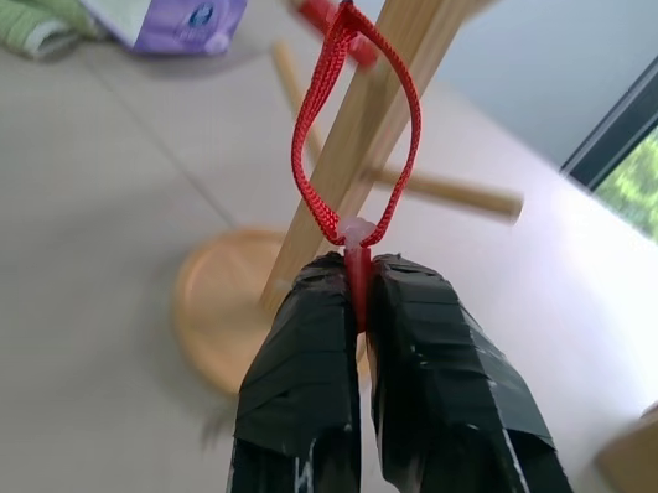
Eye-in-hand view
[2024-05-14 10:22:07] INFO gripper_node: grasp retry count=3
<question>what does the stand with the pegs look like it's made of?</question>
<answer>It looks like light-colored wood.</answer>
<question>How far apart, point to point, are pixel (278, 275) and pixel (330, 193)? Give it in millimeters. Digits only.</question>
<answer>71</answer>
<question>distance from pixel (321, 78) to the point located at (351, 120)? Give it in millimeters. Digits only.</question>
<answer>83</answer>
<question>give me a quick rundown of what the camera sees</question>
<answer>Two black-wrapped gripper fingers are in the foreground, with a red cord loop at their tips. Behind them is a stand with a round base, an upright post and pegs on a pale surface. There's a purple and white package and some green fabric at the top left, and a bit of greenery shows through a window on the right.</answer>
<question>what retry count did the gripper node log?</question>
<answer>It logged a grasp retry count of 3.</answer>
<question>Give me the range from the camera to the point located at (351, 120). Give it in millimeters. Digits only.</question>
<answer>186</answer>
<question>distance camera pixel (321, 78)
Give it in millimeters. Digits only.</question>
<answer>104</answer>
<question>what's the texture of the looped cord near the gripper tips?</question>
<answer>Woven or braided</answer>
